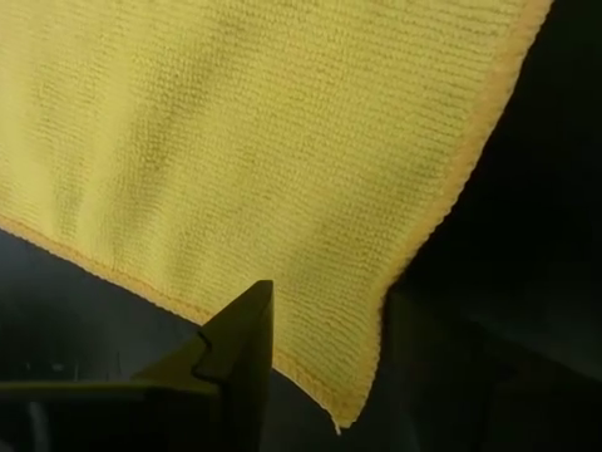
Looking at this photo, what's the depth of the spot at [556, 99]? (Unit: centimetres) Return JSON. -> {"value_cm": 9}
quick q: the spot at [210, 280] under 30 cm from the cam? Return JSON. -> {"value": true}
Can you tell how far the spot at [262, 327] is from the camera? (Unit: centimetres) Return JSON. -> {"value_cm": 8}
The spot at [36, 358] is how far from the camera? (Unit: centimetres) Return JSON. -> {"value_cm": 17}
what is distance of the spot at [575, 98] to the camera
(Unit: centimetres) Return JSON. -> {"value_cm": 9}
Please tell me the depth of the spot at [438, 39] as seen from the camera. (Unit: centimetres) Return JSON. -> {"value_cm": 9}
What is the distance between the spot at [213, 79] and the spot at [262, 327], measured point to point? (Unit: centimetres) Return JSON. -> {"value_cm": 7}
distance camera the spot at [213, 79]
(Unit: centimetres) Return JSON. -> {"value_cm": 11}
